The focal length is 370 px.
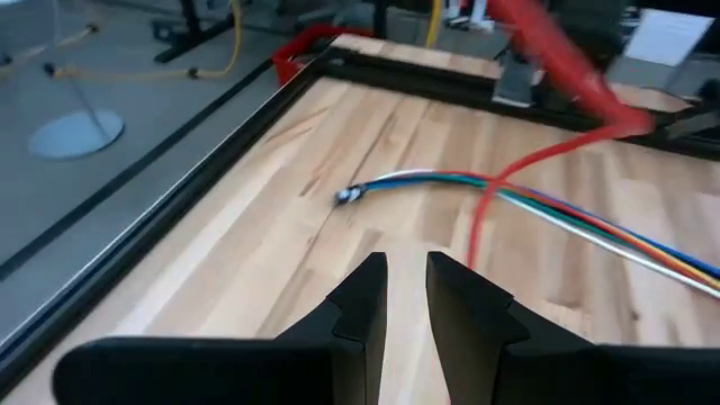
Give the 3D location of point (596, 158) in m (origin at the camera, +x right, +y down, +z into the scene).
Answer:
(0.311, -0.064, 0.481)

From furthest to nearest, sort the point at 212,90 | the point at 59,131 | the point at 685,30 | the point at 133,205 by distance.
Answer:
the point at 685,30 → the point at 212,90 → the point at 59,131 → the point at 133,205

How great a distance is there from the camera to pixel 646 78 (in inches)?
99.40

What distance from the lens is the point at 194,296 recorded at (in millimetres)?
321

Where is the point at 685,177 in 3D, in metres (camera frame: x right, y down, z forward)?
(0.410, -0.037, 0.458)

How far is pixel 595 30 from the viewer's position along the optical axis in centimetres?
42.0

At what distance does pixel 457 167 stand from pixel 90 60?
9.667ft

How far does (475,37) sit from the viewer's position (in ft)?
9.735

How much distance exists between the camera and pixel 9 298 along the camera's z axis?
1.196 m

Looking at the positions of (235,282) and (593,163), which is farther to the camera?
(593,163)

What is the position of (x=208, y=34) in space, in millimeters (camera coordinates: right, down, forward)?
(-1182, -1313, 2760)

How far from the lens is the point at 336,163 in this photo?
456mm

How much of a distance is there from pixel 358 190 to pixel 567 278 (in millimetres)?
225

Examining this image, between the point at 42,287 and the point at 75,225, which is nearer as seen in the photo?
the point at 42,287

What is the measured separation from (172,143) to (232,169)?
1.609 meters

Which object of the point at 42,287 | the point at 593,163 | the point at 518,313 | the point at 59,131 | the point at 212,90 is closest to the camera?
the point at 518,313

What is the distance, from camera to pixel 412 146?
485 millimetres

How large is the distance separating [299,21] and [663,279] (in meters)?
3.008

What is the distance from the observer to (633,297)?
0.334 meters

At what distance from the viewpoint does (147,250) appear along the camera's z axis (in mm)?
349

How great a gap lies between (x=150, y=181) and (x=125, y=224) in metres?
0.255

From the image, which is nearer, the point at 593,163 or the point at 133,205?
the point at 593,163

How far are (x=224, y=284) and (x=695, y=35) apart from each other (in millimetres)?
3478
